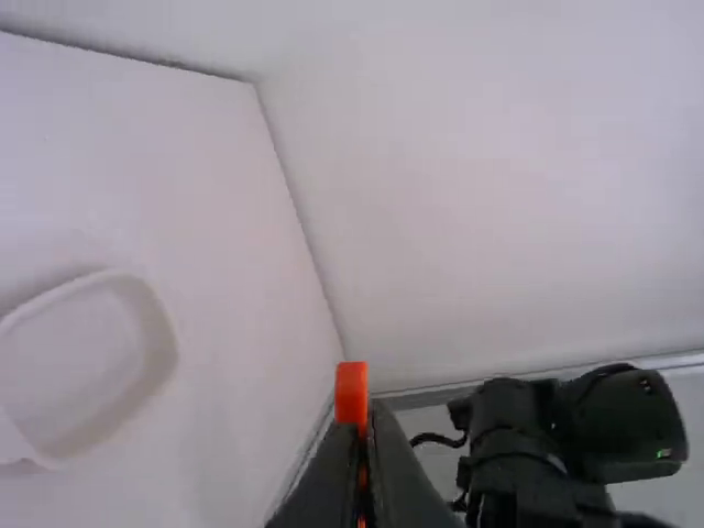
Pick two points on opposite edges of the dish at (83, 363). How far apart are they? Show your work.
Actual size ~ 15.8 cm
Edge pixels: (88, 275), (88, 448)
Apparent size = 448 - 275 = 173 px
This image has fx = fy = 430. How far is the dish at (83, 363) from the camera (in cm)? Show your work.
Depth = focal length * actual size / apparent size = 430 * 15.8 / 173 = 39.3 cm
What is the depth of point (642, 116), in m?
0.751
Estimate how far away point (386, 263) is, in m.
0.953
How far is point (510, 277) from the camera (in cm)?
89.5
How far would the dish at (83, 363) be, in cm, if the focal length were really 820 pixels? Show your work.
Depth = focal length * actual size / apparent size = 820 * 15.8 / 173 = 74.9 cm
